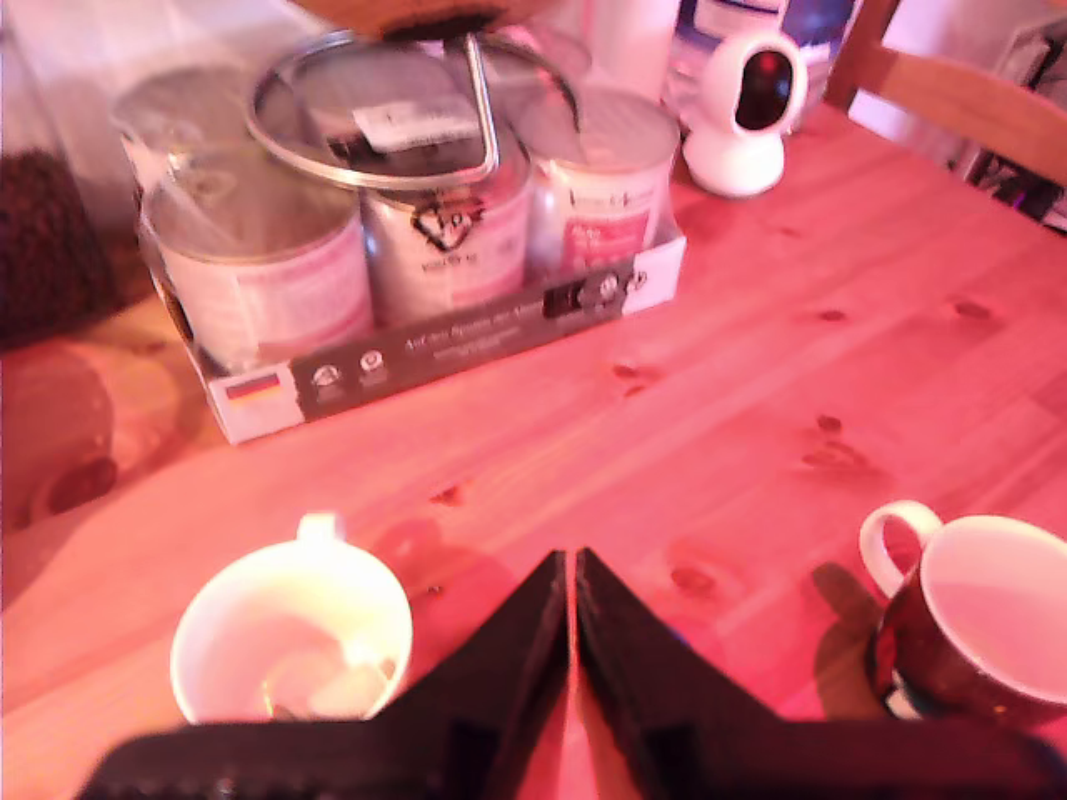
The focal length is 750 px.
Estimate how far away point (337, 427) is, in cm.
43.6
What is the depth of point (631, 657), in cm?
9.0
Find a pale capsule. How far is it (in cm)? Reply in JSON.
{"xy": [337, 680], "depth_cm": 33.3}
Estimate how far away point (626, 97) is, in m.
0.472
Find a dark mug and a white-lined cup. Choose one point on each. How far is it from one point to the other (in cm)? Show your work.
Dark mug: at (976, 630), depth ≈ 34.0 cm
White-lined cup: at (294, 649), depth ≈ 33.7 cm
Gap across the image ≈ 30.5 cm
Depth gap = 34.0 - 33.7 = 0.3 cm
Straight-line distance = sqrt(gap across the image^2 + depth gap^2) = sqrt(30.5^2 + 0.3^2) = 30.5 cm
